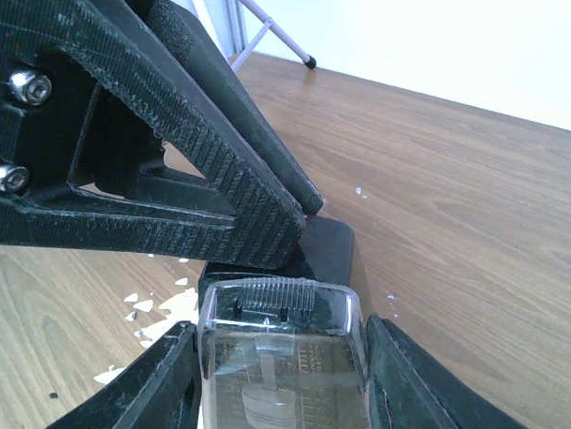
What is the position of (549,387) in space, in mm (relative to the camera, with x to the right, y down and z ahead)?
(179, 117, 247)

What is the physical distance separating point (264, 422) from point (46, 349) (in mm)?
287

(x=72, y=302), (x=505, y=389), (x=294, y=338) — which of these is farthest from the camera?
(x=72, y=302)

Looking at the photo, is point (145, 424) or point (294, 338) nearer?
point (145, 424)

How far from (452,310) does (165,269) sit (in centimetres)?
25.9

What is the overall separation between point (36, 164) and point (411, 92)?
1.926ft

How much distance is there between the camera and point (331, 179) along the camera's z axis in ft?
1.42

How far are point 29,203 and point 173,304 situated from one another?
0.26 meters

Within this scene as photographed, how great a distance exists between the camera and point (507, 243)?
34.0cm

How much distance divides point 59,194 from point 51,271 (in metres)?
0.34

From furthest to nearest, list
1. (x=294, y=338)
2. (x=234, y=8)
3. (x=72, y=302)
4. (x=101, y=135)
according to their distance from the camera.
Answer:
1. (x=234, y=8)
2. (x=72, y=302)
3. (x=101, y=135)
4. (x=294, y=338)

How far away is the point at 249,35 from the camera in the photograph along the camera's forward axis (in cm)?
80.9

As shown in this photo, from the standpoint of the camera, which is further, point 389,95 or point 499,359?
point 389,95

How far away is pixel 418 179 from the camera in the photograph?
1.375 ft

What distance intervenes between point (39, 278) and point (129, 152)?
0.31 metres

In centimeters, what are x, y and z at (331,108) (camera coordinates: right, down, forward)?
(7.1, -16.3, 56.2)

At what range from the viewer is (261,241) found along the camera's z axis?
81 mm

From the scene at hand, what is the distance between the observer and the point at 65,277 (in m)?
0.35

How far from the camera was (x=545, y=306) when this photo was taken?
0.953 feet

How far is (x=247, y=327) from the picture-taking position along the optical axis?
3.33 inches

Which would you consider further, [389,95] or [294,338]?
[389,95]

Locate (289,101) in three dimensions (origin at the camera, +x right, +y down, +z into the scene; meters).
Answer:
(0.007, -0.182, 0.591)

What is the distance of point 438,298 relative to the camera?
0.998 ft
